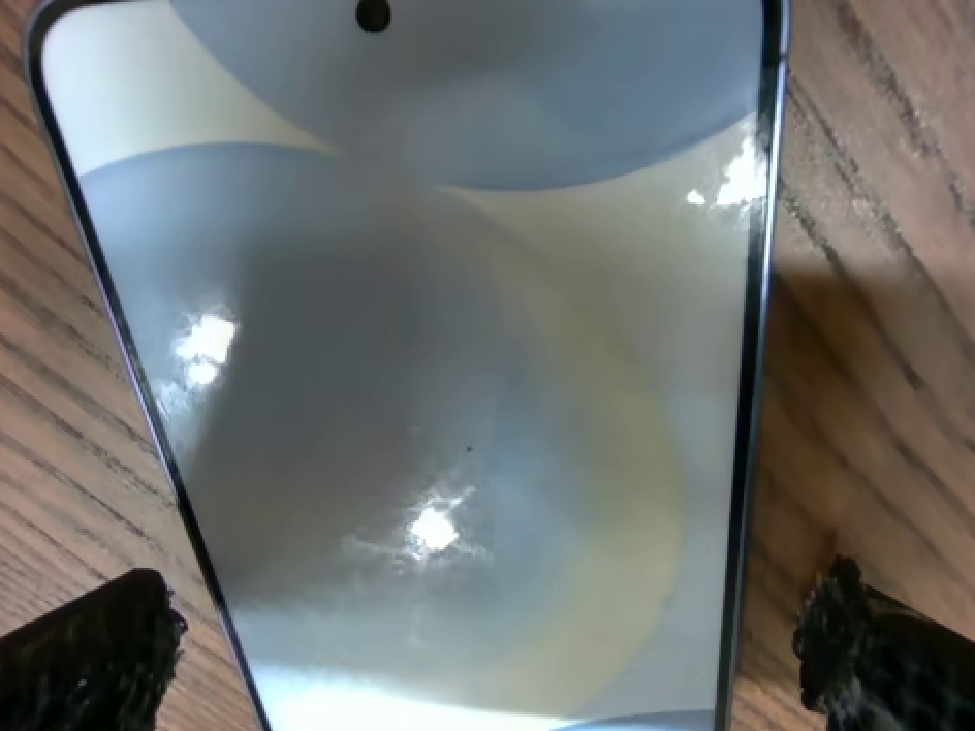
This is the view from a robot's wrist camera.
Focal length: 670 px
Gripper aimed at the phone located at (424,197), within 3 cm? No
